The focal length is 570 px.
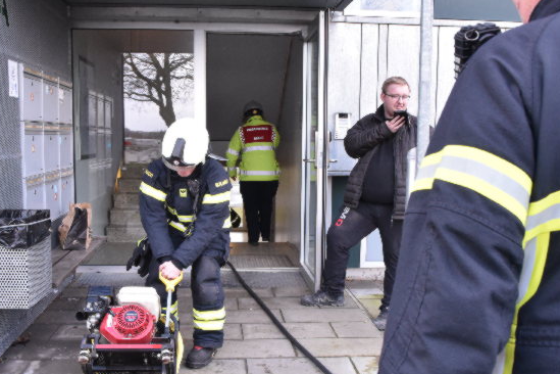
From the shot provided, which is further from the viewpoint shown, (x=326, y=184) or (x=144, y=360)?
(x=326, y=184)

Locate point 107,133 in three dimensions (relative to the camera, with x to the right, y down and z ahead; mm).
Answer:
(-2277, -706, 7498)

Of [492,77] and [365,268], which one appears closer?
[492,77]

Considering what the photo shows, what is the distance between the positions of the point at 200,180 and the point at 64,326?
170 cm

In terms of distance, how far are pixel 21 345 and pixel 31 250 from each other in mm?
982

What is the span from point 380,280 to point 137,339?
345cm

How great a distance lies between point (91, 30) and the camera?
618 cm

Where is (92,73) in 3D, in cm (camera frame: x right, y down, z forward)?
(-218, -132, 659)

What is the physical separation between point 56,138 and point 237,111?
4.95m

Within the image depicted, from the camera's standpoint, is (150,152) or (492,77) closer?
(492,77)

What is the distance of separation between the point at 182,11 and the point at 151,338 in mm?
3494

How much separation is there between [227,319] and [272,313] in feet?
1.24

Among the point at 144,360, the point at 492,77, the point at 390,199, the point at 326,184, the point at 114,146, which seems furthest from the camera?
the point at 114,146

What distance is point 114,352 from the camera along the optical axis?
2.91 m

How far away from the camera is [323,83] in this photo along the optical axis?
16.2 ft

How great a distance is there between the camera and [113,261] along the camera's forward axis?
5.91 metres

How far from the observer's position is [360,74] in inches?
221

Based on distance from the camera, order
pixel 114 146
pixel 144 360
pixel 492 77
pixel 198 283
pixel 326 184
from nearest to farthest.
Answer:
pixel 492 77
pixel 144 360
pixel 198 283
pixel 326 184
pixel 114 146

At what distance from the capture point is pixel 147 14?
5434 mm

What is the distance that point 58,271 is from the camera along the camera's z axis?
398 centimetres

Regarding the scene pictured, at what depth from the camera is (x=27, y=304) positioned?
322cm

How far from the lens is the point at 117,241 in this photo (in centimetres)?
731

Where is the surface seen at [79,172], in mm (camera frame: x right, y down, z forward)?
(-2081, -153, 5862)
